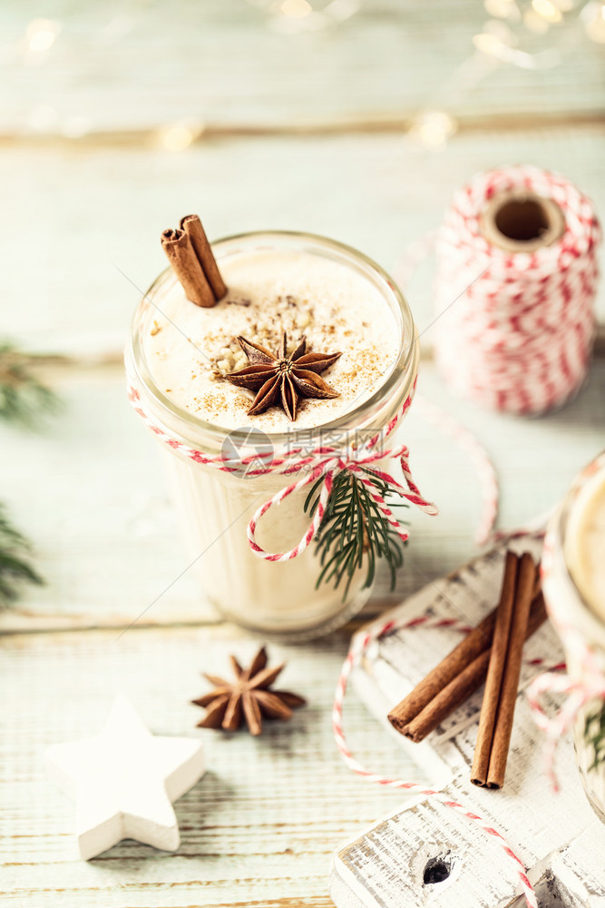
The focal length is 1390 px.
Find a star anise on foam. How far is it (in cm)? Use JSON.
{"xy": [283, 376], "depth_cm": 38.3}
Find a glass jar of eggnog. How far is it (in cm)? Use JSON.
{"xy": [227, 430], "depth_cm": 37.3}
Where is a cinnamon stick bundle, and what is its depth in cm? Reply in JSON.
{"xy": [503, 676], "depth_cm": 42.1}
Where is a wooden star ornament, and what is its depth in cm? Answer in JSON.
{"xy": [125, 781], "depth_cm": 41.4}
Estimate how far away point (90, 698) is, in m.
0.449
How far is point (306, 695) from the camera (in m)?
0.448
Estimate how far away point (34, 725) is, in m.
0.444
